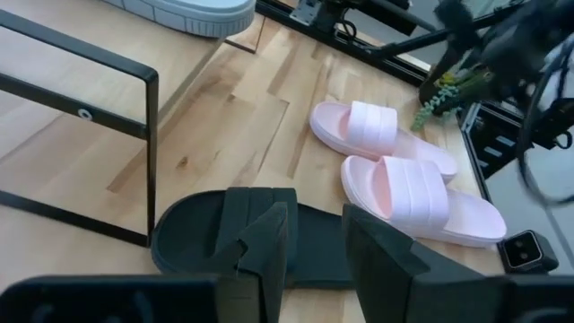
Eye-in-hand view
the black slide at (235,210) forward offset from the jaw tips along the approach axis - 13 cm.
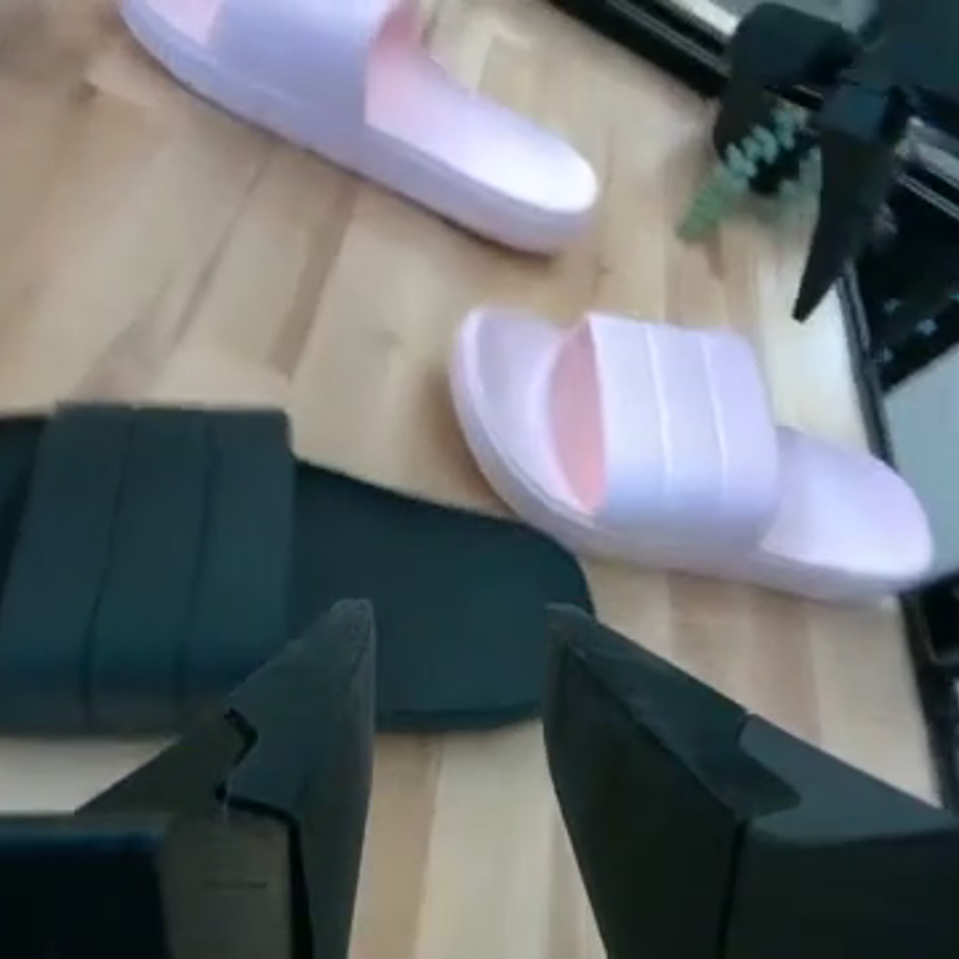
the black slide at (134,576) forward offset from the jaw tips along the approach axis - 10 cm.
